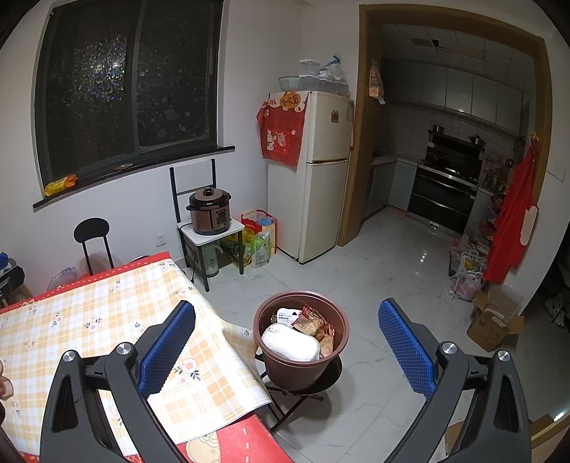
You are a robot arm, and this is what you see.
Does the point at (353, 364) fall at a range of less than 6 ft from the camera? Return a boolean. True
Ranking the point at (280, 77) and the point at (468, 142) by distance from the camera, which comes out farther? The point at (468, 142).
Quick one: depth of the point at (398, 205)? 9.8 ft.
